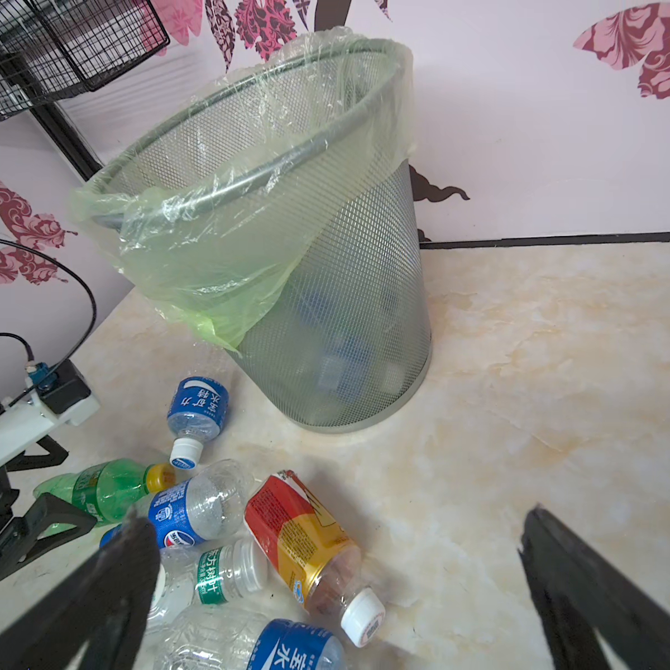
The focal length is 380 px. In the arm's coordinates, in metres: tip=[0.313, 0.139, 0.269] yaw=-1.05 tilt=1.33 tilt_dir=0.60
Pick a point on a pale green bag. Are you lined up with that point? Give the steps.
Pale green bag: at (225, 243)
Where the gripper would land if lowered vertically: below the picture
Error right in the picture ~ -0.061 m
Error up in the picture ~ 0.148 m
Picture right, in the arm's axes = (cos(yaw), sin(yaw)) = (cos(-1.05), sin(-1.05)) = (0.498, -0.867)
Picture up, in the arm's axes = (-sin(yaw), cos(yaw)) = (0.867, 0.498)
Move = error right * picture right + error up * picture up = -0.061 * (0.498, -0.867) + 0.148 * (0.867, 0.498) = (0.098, 0.127) m
Target = tip + move = (0.313, 0.139) + (0.098, 0.127) = (0.411, 0.266) m
Length of the move = sqrt(0.098**2 + 0.127**2) = 0.160 m
Lined up (within 0.02 m)? 0.160 >= 0.02, so no
